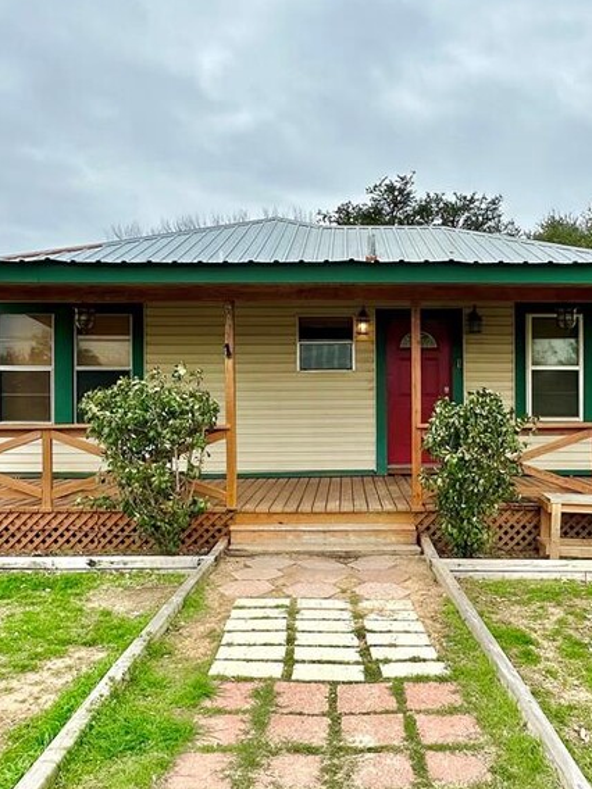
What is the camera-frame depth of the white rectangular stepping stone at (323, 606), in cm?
428.9
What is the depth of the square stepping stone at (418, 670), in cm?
325.2
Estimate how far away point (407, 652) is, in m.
3.479
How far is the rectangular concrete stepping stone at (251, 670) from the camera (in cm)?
323.5
